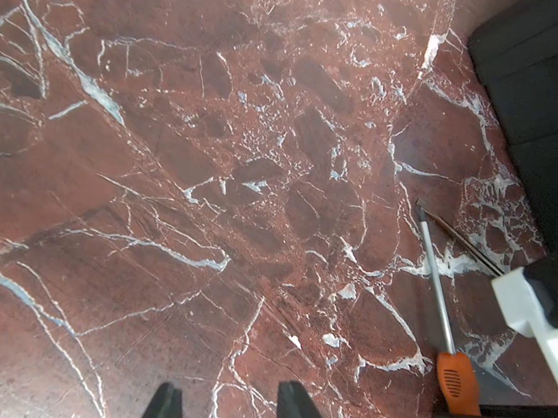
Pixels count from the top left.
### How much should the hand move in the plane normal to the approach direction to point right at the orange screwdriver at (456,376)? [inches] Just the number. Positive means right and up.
(6.2, -5.0)

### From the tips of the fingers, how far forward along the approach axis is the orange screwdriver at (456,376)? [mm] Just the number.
102

